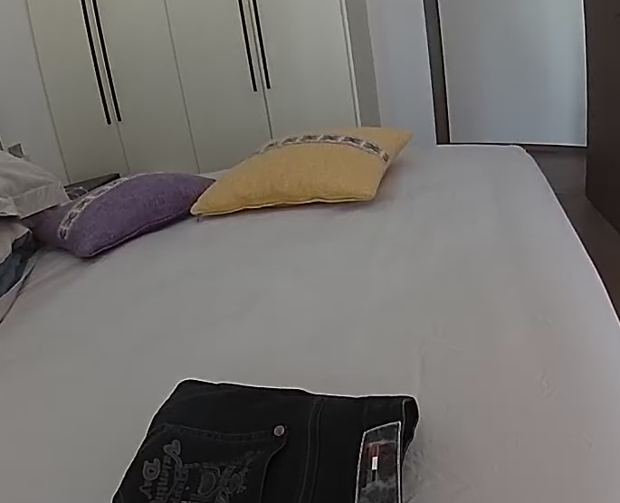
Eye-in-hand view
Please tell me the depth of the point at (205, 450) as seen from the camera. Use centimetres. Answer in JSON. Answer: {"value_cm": 46.5}
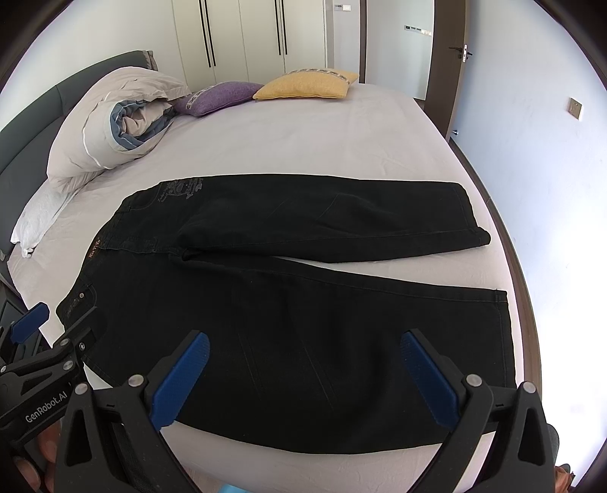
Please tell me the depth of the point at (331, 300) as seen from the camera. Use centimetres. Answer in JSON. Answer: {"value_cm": 25.1}
